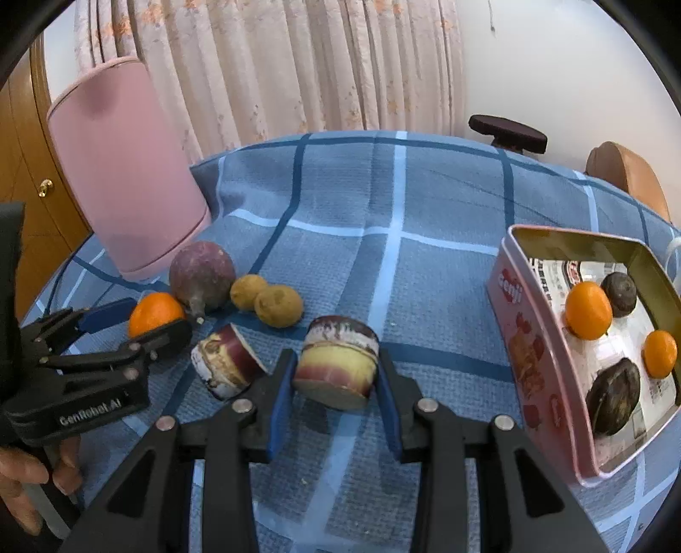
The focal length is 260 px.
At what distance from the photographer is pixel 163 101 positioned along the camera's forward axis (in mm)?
562

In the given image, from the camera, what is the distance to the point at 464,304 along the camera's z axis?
0.154m

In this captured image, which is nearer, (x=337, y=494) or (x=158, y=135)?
(x=337, y=494)

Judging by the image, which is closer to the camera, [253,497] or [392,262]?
[253,497]

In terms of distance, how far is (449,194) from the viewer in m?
0.204

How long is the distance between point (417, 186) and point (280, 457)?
0.752ft

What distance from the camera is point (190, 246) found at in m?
0.159

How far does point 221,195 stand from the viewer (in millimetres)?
274

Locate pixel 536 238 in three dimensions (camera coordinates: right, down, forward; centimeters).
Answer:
(13.9, -3.6, 13.5)

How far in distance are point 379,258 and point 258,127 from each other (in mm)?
1006

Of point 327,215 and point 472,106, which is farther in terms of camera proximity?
point 472,106

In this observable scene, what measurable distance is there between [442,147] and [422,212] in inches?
2.85

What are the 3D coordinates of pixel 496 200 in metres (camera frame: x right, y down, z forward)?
(0.149, -0.083, 0.192)

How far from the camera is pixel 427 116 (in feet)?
4.960

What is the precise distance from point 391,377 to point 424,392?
3.8 centimetres

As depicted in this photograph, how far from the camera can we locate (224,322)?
173 mm

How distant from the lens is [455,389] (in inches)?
4.61
